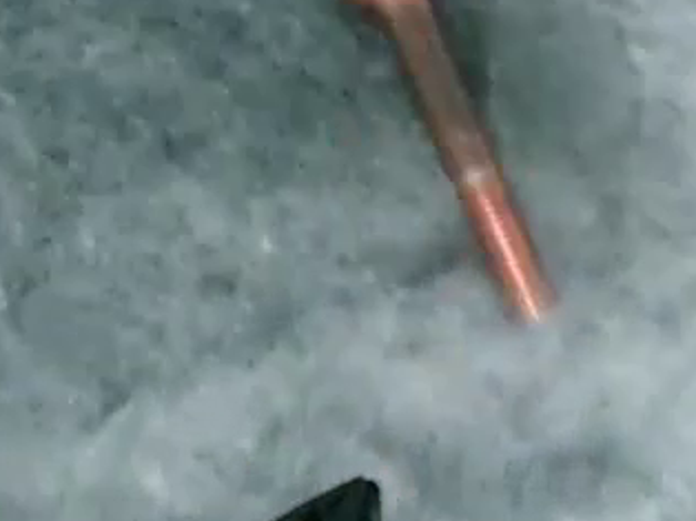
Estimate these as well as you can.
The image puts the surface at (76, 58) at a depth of 19 cm.
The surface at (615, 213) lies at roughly 19 cm from the camera.
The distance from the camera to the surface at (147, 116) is 19 cm.
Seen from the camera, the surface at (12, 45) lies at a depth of 19 cm.
